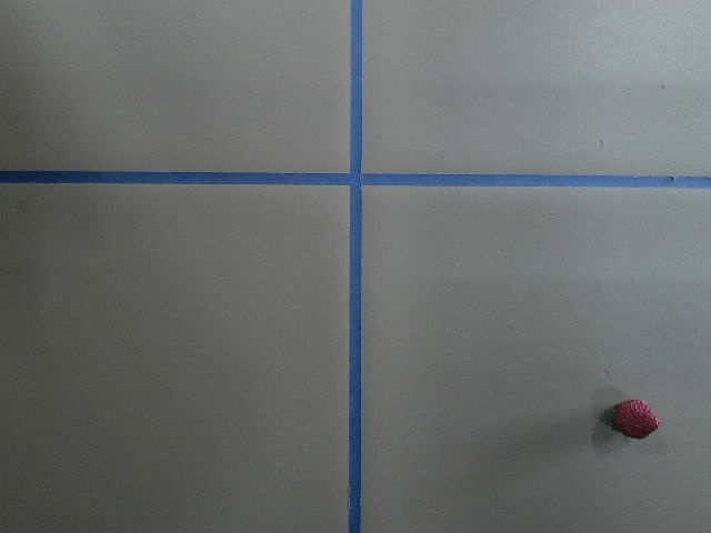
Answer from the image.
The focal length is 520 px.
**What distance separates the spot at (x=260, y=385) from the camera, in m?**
About 0.416 metres

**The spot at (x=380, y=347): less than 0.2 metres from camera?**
No

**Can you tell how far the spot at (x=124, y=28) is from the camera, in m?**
About 0.424 metres

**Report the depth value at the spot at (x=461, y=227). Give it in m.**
About 0.424 metres

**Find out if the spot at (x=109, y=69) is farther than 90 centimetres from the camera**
No

